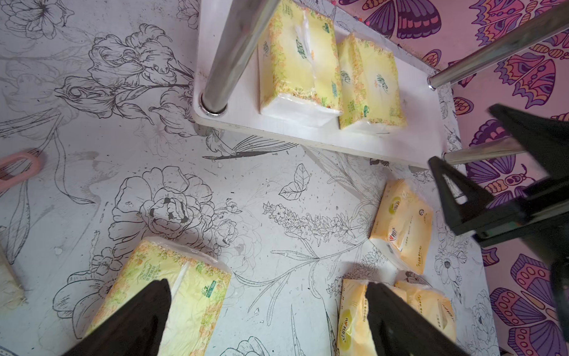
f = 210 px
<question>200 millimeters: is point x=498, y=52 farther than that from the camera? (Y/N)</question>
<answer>Y</answer>
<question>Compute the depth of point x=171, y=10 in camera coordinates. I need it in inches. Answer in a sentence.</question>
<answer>Measured from the camera, point x=171, y=10 is 11 inches away.</answer>
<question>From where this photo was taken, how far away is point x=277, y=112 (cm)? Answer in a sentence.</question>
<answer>Point x=277, y=112 sits 23 centimeters from the camera.</answer>
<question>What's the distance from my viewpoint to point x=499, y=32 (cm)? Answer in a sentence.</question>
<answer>The camera is separated from point x=499, y=32 by 58 centimeters.</answer>
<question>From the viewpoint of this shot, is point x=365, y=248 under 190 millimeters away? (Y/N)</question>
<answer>N</answer>
